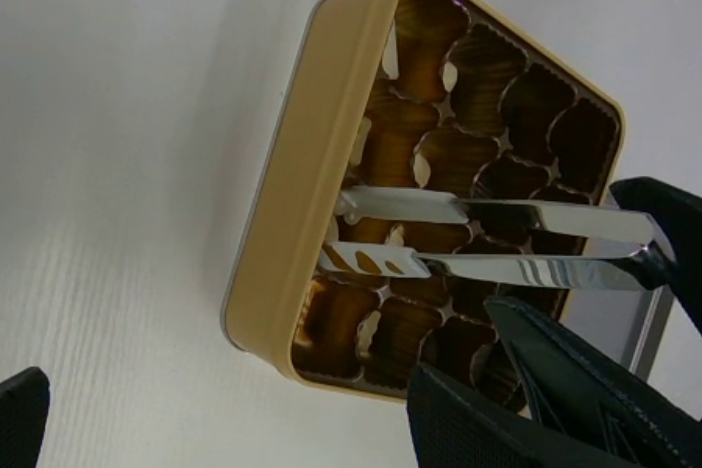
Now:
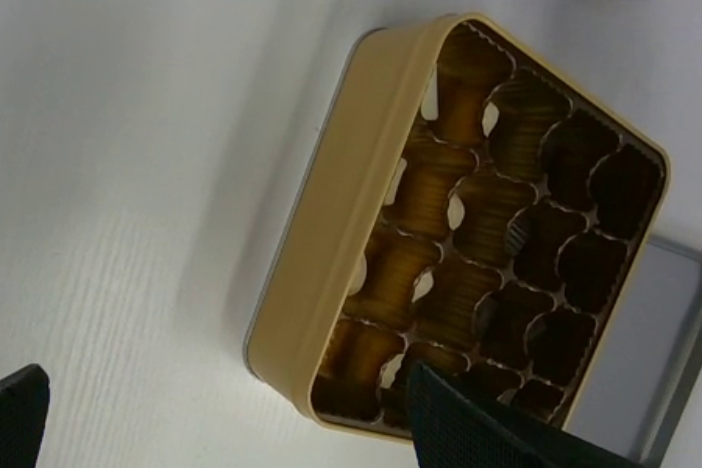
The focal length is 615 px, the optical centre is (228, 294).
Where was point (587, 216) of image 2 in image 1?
[549, 169]
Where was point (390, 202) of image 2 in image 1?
[357, 162]
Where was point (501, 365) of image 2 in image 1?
[475, 321]
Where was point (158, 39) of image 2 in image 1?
[118, 5]
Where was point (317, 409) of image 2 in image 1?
[298, 368]
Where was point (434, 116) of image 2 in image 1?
[395, 75]
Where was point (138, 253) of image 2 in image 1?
[109, 222]
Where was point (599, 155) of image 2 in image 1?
[557, 110]
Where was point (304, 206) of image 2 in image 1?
[273, 171]
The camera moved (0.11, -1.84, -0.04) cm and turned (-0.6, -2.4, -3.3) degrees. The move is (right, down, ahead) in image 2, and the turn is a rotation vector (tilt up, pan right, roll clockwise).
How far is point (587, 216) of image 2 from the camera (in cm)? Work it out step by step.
Same point in image 1: (549, 169)
Lens distortion: small
With the camera's turn undone = (549, 169) rotated by (0.6, 2.4, 3.3) degrees = (590, 179)
Shift in y = 179 - 216 = -37 px
Pixels from centre = 179 - 294 = -115 px
Depth = (focal length * move down - pixels from centre * move ahead) / shift = (615 * (-1.84) - (-115) * (-0.04)) / (-37) = (-1131.6 - 4.6) / (-37) = -1136.2 / (-37) = 30.7 cm
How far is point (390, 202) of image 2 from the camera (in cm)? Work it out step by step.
Same point in image 1: (357, 162)
Lens distortion: small
With the camera's turn undone = (357, 162) rotated by (0.6, 2.4, 3.3) degrees = (392, 162)
Shift in y = 162 - 202 = -40 px
Pixels from centre = 162 - 294 = -132 px
Depth = (focal length * move down - pixels from centre * move ahead) / shift = (615 * (-1.84) - (-132) * (-0.04)) / (-40) = (-1131.6 - 5.28) / (-40) = -1136.88 / (-40) = 28.4 cm
